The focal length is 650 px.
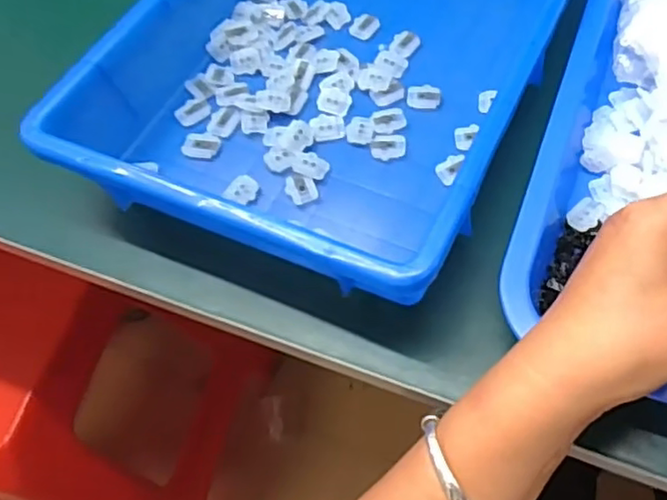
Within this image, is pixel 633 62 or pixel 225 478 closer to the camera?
pixel 633 62

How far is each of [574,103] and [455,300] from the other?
0.472ft

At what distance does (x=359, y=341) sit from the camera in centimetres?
36.8

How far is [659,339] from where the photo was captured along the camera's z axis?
23.9 centimetres

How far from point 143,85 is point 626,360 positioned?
34.6cm

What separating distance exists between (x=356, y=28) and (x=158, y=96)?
0.466 ft

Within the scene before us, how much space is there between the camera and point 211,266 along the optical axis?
40.9cm

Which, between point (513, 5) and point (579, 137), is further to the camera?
point (513, 5)

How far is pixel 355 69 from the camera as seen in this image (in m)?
0.446

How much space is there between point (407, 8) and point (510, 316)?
0.268m

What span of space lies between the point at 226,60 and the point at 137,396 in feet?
2.606

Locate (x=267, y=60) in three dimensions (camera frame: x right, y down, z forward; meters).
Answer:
(-0.043, -0.133, 0.466)

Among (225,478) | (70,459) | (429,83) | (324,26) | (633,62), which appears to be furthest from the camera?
(225,478)

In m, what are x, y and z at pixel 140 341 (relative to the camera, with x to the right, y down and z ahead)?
(-0.293, 0.141, 1.143)

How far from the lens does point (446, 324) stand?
0.361 metres

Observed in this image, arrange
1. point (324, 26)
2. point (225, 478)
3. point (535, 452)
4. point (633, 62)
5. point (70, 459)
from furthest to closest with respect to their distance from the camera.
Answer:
point (225, 478), point (70, 459), point (324, 26), point (633, 62), point (535, 452)

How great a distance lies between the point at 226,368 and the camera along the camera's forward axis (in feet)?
3.208

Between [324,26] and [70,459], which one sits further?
[70,459]

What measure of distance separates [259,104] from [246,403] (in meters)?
0.705

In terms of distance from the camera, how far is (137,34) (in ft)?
1.429

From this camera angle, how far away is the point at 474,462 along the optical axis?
258mm

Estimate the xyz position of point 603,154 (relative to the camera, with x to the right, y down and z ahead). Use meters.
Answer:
(0.163, -0.058, 0.370)

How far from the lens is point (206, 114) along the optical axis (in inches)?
18.03
